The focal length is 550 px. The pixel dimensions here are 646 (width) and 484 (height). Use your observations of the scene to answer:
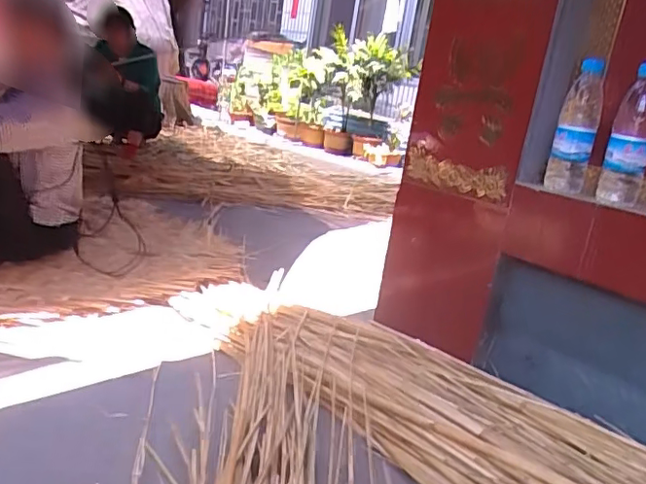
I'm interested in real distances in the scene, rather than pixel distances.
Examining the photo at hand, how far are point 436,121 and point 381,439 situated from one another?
60.3 cm

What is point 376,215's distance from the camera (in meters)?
2.938

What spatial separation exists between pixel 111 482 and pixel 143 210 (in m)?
1.683

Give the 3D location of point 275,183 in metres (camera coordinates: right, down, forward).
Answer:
(-0.245, -0.306, 2.887)

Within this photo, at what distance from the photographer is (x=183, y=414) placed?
3.018ft

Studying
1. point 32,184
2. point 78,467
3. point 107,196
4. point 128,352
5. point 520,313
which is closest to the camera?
point 78,467

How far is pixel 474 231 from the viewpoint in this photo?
1900 mm

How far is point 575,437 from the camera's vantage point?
2.876ft

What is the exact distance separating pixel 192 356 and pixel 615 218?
0.906 metres

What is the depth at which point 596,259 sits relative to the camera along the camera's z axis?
916 millimetres

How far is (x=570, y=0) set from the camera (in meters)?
0.887

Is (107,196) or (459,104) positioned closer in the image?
(459,104)

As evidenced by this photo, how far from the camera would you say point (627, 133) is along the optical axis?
82.5 cm

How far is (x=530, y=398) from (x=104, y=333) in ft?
3.261

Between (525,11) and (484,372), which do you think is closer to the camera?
(525,11)

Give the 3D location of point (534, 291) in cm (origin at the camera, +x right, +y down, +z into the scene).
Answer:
(38.5, 8.9, 99.3)

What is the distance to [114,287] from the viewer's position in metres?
1.619

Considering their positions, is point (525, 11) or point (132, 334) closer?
point (525, 11)

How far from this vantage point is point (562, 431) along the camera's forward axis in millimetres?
890

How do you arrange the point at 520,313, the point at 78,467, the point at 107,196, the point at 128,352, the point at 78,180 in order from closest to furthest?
the point at 78,467
the point at 520,313
the point at 128,352
the point at 78,180
the point at 107,196

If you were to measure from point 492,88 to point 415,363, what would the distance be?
0.529m

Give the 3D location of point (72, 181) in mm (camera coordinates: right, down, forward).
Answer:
(-766, -186, 1714)

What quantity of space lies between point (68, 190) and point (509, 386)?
4.454 feet
